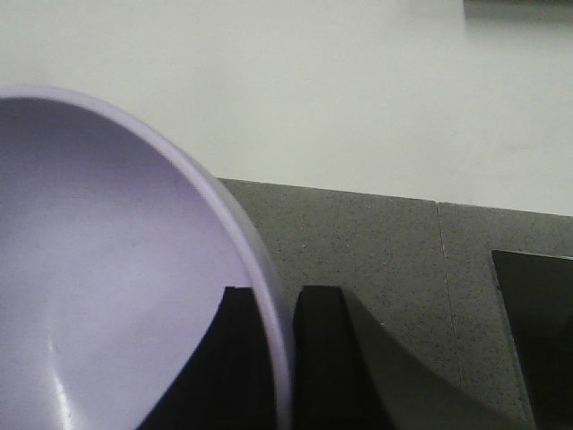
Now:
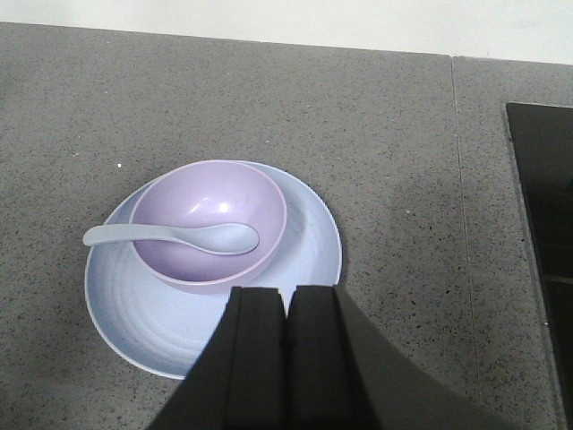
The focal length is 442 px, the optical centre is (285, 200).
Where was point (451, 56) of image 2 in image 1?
[437, 202]
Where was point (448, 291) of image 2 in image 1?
out of view
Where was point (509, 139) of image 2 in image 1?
[498, 287]
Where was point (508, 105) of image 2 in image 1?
[493, 252]
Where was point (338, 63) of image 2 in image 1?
[332, 204]
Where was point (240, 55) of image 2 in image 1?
[240, 195]
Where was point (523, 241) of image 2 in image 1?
[520, 399]
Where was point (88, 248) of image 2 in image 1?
hidden
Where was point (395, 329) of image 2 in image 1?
out of view
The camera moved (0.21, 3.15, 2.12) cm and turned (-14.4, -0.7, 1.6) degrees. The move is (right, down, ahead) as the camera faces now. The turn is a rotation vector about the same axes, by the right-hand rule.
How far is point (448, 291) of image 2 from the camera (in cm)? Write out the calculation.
Same point in image 1: out of view, so can't triangulate
Estimated depth ≈ 39.0 cm
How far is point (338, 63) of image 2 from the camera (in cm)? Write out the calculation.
Same point in image 1: (332, 204)
Lens distortion: small
Corrected for the turn = (332, 204) rotated by (14.4, 0.7, -1.6) degrees = (338, 89)
Disparity in y = 89 - 63 = 26 px
Pixels from centre = 89 - 200 = -111 px
Depth = (focal length · move down - pixels from centre · move ahead) / disparity = (442 · 3.15 - (-111) · 2.12) / 26 = (1392.3 - (-235.32)) / 26 = 1627.62 / 26 = 62.6 cm
